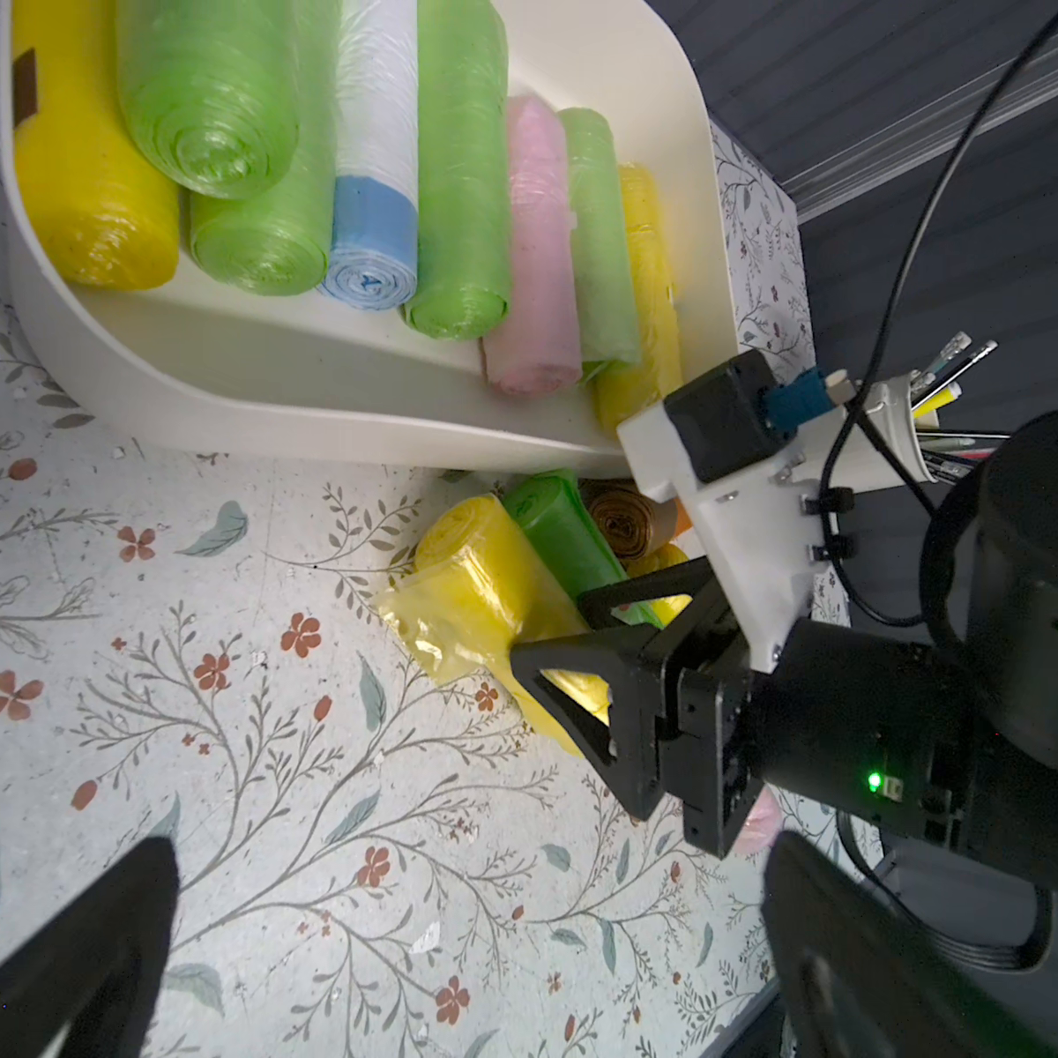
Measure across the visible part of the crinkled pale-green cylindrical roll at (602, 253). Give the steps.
True size ≈ 14.0 cm
Edges: (588, 109), (613, 363)
Apparent size = sqrt((613 - 588)^2 + (363 - 109)^2) = 255 px
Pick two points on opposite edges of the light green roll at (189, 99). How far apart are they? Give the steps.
True size ≈ 4.7 cm
Edges: (120, 99), (297, 99)
Apparent size = 297 - 120 = 177 px
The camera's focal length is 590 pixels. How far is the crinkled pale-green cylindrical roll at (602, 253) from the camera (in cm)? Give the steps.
Depth = focal length * true size / apparent size = 590 * 14.0 / 255 = 32.4 cm
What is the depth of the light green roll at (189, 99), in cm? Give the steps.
Depth = focal length * true size / apparent size = 590 * 4.7 / 177 = 15.7 cm
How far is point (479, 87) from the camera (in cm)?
26.6
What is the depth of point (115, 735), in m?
0.193
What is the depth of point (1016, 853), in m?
0.149
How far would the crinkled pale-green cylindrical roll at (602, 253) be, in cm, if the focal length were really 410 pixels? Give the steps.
Depth = focal length * true size / apparent size = 410 * 14.0 / 255 = 22.5 cm
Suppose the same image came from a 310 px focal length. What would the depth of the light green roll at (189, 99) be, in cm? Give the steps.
Depth = focal length * true size / apparent size = 310 * 4.7 / 177 = 8.2 cm
